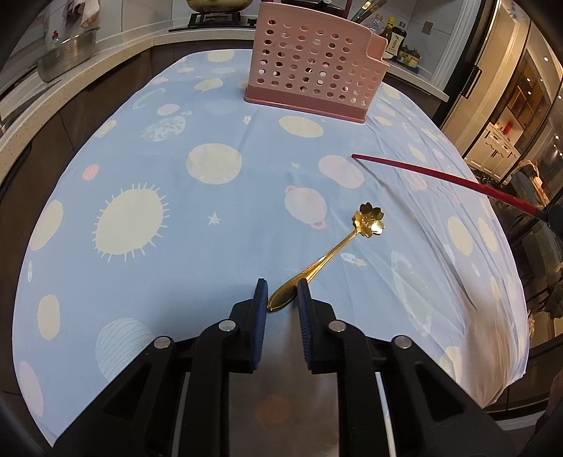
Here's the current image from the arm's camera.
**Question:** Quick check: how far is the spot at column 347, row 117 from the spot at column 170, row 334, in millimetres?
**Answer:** 322 millimetres.

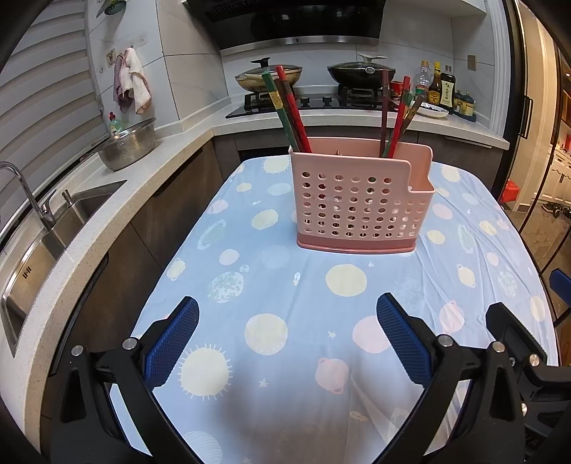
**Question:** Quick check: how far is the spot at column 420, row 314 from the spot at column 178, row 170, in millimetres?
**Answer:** 674 millimetres.

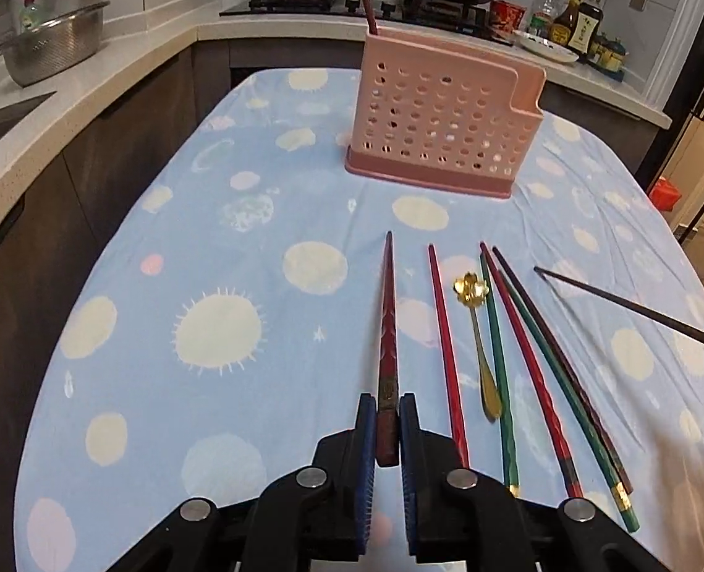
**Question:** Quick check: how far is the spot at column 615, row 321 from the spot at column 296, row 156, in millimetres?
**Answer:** 359 millimetres.

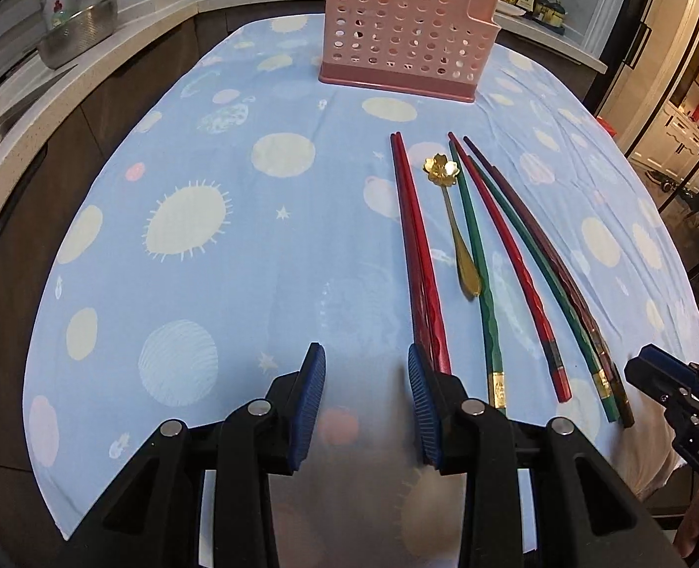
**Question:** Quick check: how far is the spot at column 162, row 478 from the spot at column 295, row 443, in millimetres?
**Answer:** 37 millimetres.

